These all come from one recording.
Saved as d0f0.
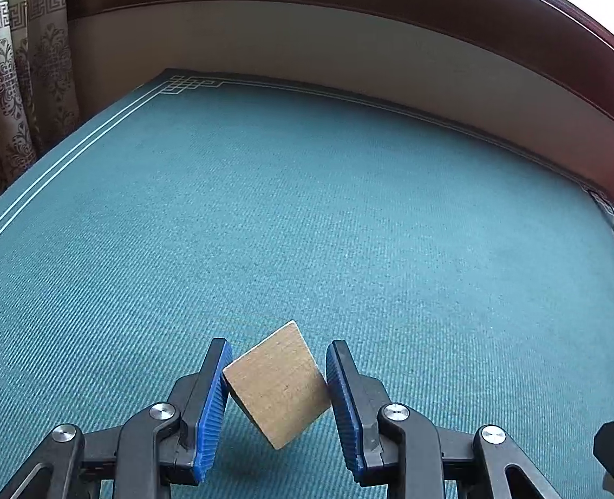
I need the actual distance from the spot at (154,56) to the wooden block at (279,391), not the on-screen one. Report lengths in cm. 52 cm
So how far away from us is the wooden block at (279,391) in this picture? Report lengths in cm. 10 cm
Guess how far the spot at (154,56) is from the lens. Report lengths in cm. 42 cm
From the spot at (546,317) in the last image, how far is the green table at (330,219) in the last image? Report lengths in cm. 18 cm
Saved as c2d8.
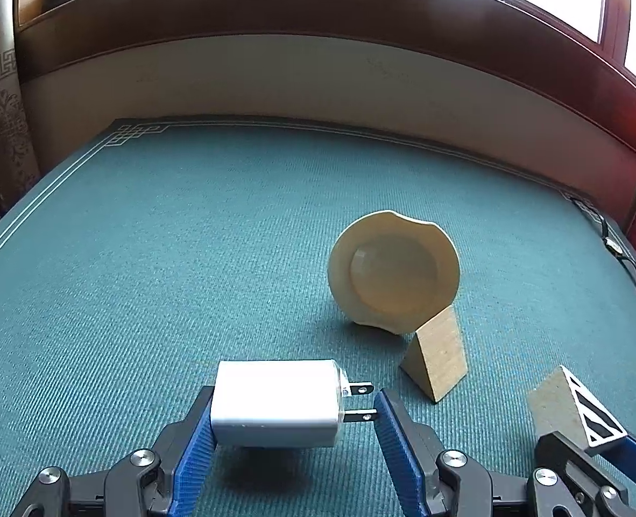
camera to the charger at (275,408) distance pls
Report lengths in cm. 10 cm
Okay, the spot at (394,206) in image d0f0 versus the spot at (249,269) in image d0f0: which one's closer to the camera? the spot at (249,269) in image d0f0
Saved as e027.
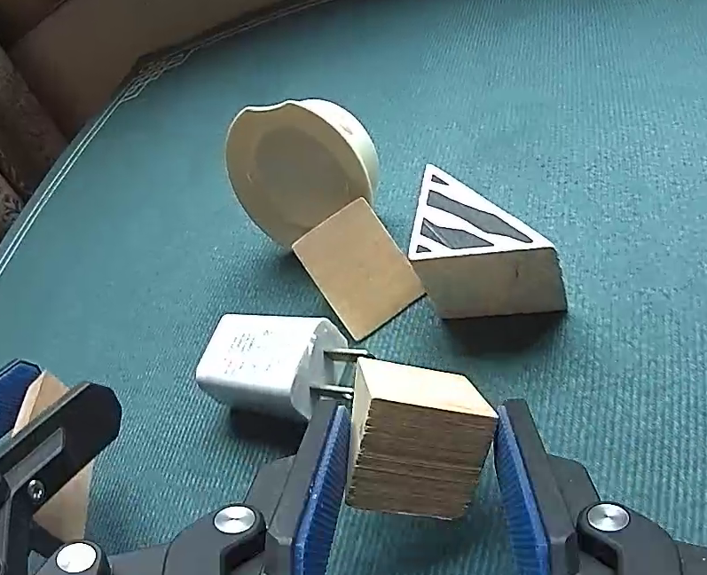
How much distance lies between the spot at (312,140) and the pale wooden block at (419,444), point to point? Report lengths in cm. 12 cm
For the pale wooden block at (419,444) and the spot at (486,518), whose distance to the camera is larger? the spot at (486,518)
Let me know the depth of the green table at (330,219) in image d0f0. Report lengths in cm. 23 cm
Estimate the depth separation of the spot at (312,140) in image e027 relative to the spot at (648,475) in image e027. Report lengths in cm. 7 cm
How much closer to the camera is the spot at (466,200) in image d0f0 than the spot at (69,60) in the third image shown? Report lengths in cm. 30 cm
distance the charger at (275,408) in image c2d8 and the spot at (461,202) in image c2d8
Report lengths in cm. 27 cm
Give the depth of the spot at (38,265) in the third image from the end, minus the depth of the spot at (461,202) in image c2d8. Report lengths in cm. -13 cm
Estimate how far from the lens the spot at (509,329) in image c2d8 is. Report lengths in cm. 18 cm
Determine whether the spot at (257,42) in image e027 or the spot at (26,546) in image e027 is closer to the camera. the spot at (26,546) in image e027
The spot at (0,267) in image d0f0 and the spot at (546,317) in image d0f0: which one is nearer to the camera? the spot at (0,267) in image d0f0
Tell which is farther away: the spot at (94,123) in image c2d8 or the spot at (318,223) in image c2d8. the spot at (94,123) in image c2d8
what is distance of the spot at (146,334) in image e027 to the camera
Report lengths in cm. 24 cm
